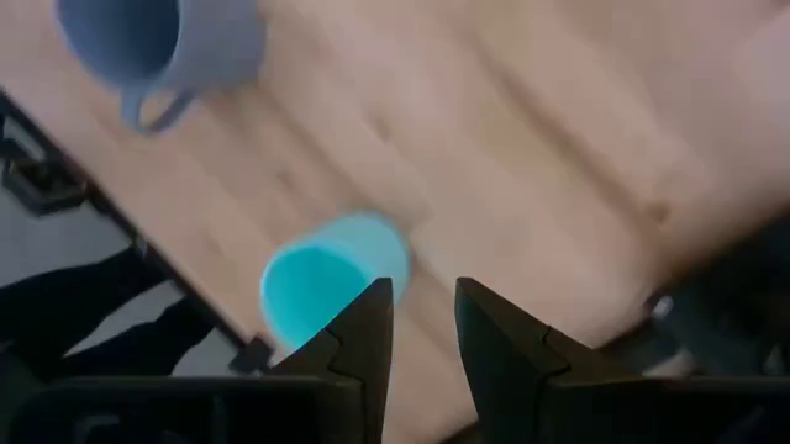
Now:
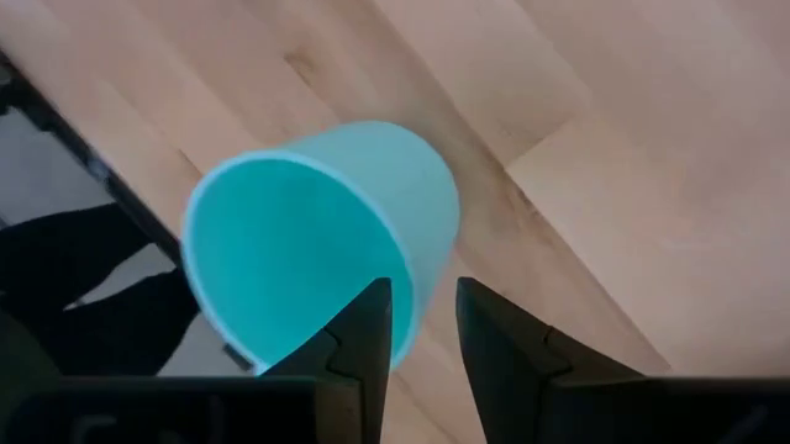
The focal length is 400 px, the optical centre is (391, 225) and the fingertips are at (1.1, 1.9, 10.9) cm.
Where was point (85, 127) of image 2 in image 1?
[136, 214]
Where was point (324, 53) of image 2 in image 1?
[295, 176]
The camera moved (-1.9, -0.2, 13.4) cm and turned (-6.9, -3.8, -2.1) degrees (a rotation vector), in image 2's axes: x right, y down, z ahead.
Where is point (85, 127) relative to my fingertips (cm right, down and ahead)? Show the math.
Same point in image 1: (136, 214)
Lens distortion: small
Without the rotation = (136, 214) rotated by (6.9, 3.8, 2.1) degrees = (171, 158)
Parallax in x = 171 - 85 = 86 px
Pixels from centre = 171 - 391 = -220 px
Depth = (focal length * move right - pixels from centre * move ahead) / parallax = (400 * (-1.9) - (-220) * 13.4) / 86 = (-760 - (-2948)) / 86 = 2188 / 86 = 25.4 cm
Right of the camera: about -19.7 cm
Down from the camera: about -6.3 cm
From the fingertips = (right, down, depth) - fingertips = (-19.7, -6.3, 25.4) - (1.1, 1.9, 10.9) = (-20.8, -8.2, 14.5) cm
Would the fingertips close on that exact spot? no
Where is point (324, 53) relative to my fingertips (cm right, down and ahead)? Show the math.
Same point in image 1: (295, 176)
Lens distortion: small
Without the rotation = (295, 176) rotated by (6.9, 3.8, 2.1) degrees = (324, 124)
Parallax in y = 124 - 53 = 71 px
Pixels from centre = 124 - 225 = -101 px
Depth = (focal length * move down - pixels from centre * move ahead) / parallax = (400 * (-0.2) - (-101) * 13.4) / 71 = (-80 - (-1353.4)) / 71 = 1273.4 / 71 = 17.9 cm
Right of the camera = (x - centre x) * depth / focal length = (324 - 391) * 17.9 / 400 = -3.0 cm
Down from the camera = (y - centre y) * depth / focal length = (53 - 225) * 17.9 / 400 = -7.7 cm
From the fingertips = (right, down, depth) - fingertips = (-3.0, -7.7, 17.9) - (1.1, 1.9, 10.9) = (-4.1, -9.6, 7.0) cm
Would the fingertips close on that exact spot? no
